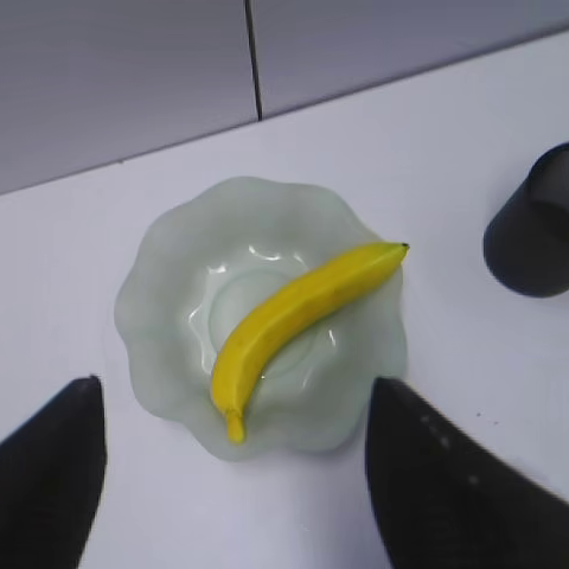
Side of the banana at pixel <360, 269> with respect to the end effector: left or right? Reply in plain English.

The banana at pixel <360, 269> is positioned to the gripper's right.

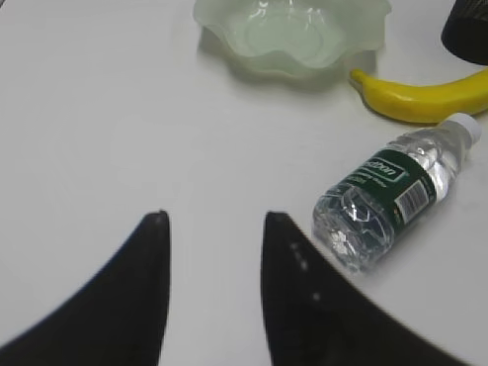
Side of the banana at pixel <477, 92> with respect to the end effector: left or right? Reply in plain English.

The banana at pixel <477, 92> is positioned to the gripper's right.

